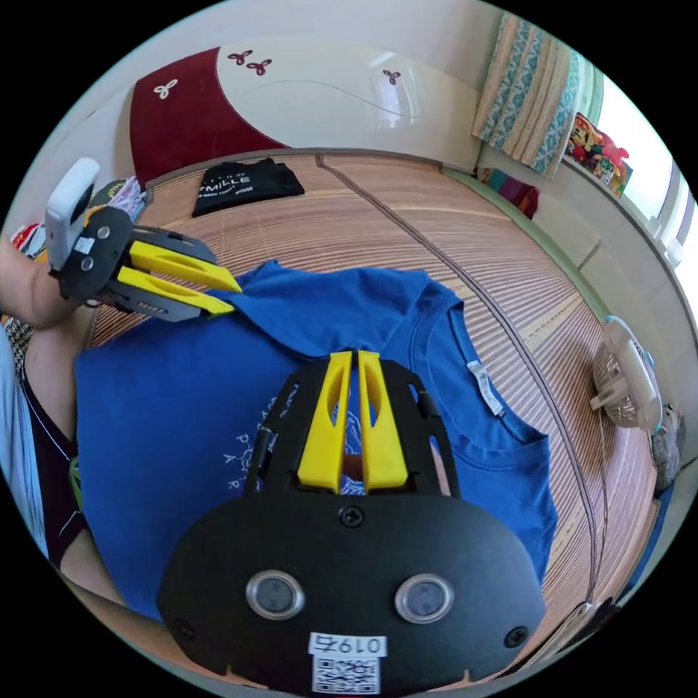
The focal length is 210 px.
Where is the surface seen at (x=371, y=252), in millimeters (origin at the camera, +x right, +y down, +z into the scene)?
(53, -233, 476)

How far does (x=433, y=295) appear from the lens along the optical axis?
0.381 metres

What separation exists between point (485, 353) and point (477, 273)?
0.281 meters

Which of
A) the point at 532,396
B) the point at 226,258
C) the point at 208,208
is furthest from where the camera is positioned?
the point at 208,208

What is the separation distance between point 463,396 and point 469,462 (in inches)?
4.04

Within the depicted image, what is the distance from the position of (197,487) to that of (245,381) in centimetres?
16.9

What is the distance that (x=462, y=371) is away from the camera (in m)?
0.320

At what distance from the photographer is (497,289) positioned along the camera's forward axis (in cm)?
47.0

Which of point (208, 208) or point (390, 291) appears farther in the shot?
point (208, 208)

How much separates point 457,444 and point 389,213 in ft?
2.312

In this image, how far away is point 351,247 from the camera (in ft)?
1.575

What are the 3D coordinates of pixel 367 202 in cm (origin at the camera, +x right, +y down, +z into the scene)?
(6.5, -53.0, 65.4)

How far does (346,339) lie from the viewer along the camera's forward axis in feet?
1.064

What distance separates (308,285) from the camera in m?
0.357

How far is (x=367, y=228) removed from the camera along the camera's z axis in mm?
547

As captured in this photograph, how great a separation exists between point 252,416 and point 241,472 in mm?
78

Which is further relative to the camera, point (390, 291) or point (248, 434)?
point (390, 291)

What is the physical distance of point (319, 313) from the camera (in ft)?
1.126

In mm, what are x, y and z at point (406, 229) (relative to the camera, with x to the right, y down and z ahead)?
(175, -368, 572)

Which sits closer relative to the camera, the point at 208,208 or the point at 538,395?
the point at 538,395

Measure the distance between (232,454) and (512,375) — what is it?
497 mm

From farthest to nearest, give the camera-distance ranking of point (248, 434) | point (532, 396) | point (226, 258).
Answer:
1. point (226, 258)
2. point (532, 396)
3. point (248, 434)

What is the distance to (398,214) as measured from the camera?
2.069 ft
